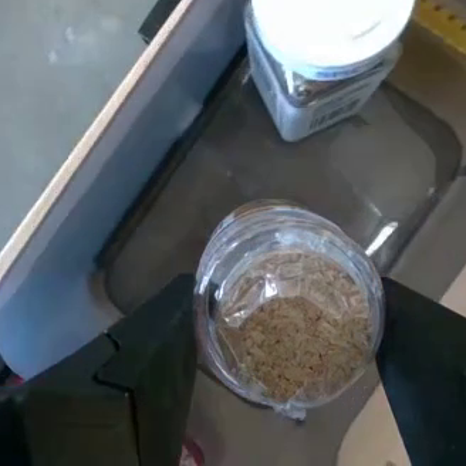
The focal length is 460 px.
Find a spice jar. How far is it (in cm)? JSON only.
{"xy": [287, 290], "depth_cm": 8.5}
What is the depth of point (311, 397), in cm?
8.6
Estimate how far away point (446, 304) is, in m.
0.231
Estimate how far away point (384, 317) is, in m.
0.091
